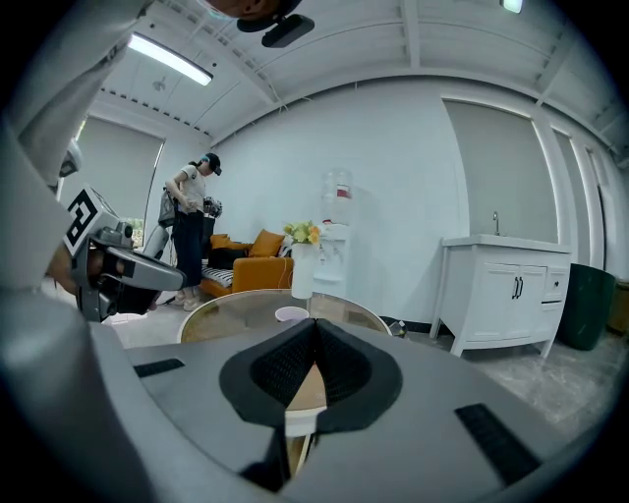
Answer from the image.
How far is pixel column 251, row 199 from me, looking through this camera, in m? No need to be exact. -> 1.95 meters
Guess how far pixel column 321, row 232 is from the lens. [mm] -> 1116 millimeters
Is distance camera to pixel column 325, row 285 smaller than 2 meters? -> yes
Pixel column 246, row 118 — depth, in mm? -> 1996 millimeters
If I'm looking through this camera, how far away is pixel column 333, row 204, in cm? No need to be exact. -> 114 centimeters
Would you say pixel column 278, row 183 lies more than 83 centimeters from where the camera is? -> yes
